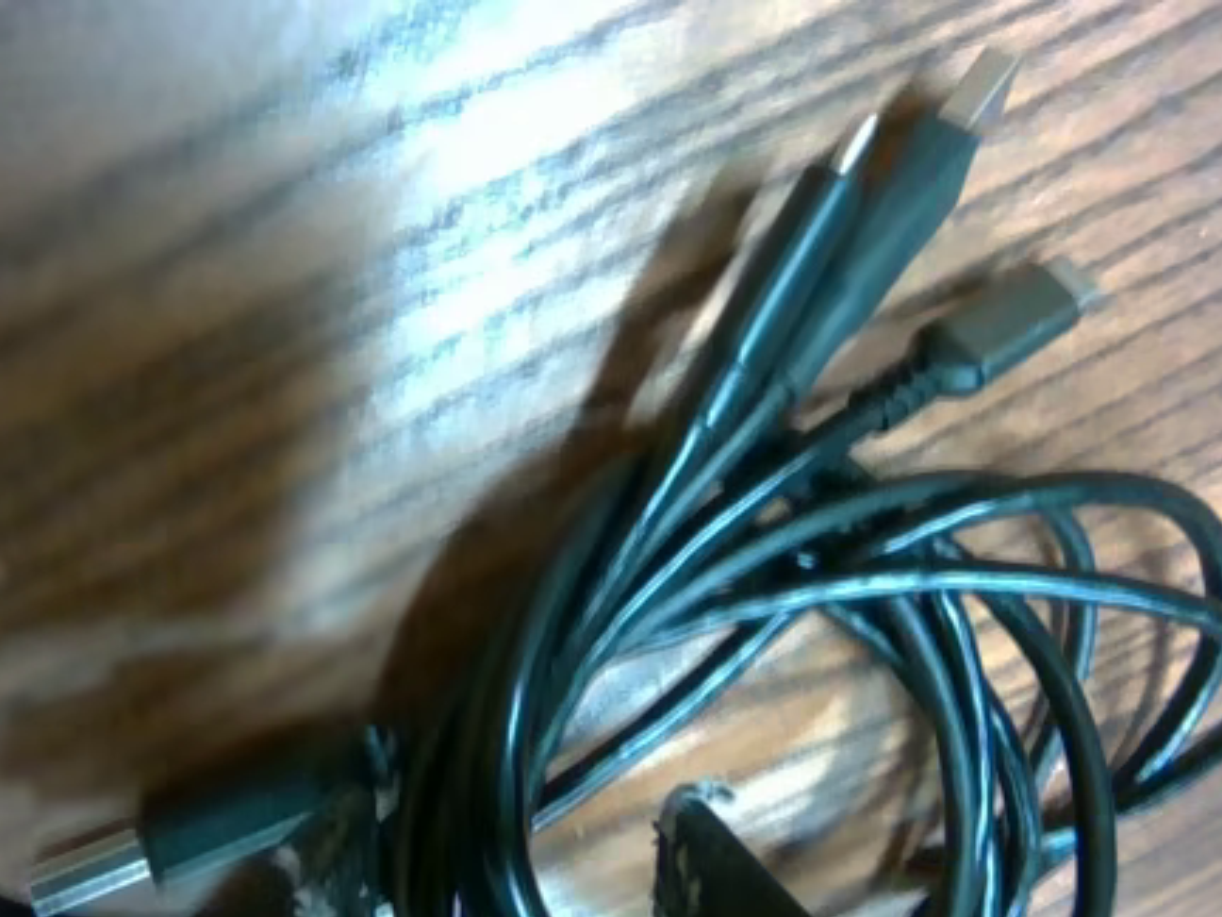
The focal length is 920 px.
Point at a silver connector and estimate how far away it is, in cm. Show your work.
Location: (97, 864)
Edge pixels: (29, 892), (142, 846)
Apparent span = √((142 - 29)² + (892 - 846)²) = 122 px
Physical span ≈ 1.5 cm
Depth = focal length × physical span / apparent span = 920 × 1.5 / 122 = 11.3 cm
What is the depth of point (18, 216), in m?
0.10
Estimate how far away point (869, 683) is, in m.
0.14
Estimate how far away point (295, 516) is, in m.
0.11
